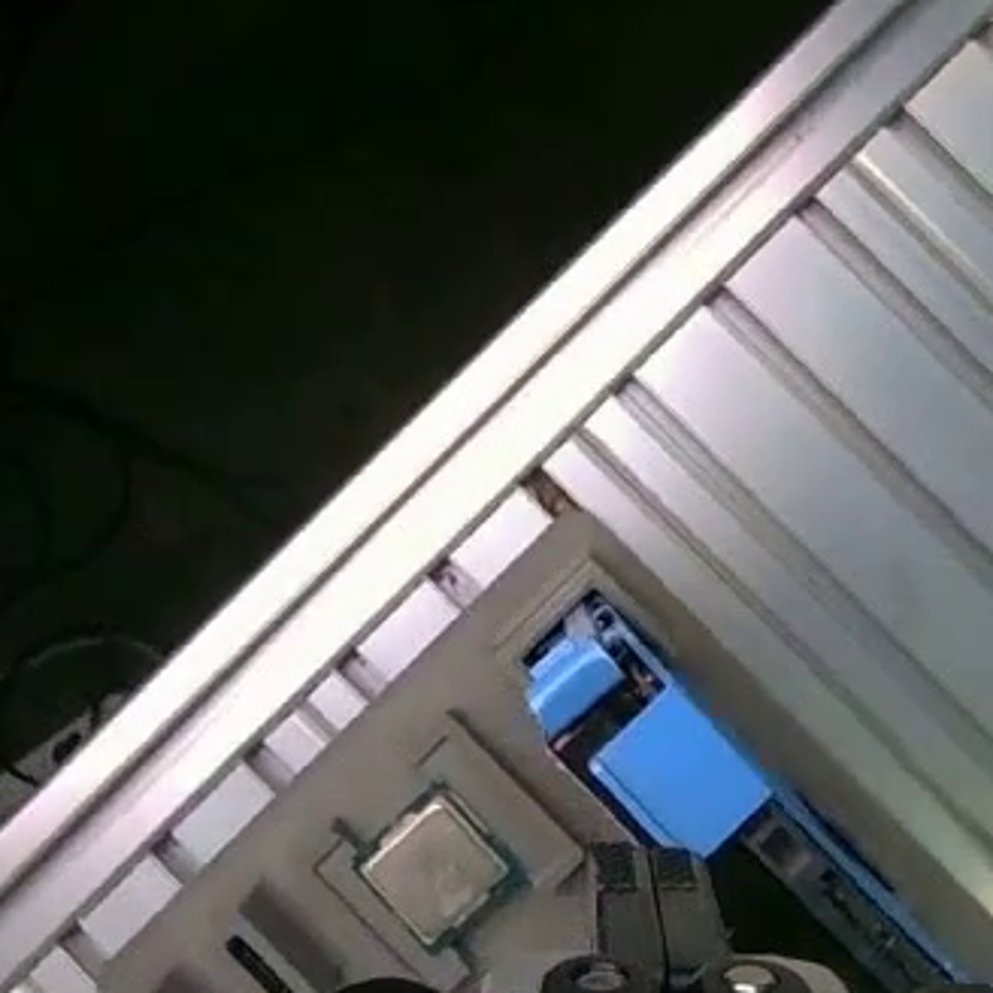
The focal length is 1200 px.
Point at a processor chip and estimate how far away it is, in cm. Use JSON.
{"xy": [434, 867], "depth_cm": 34.4}
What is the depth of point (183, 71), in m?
1.20
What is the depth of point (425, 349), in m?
1.20
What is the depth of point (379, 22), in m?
1.21
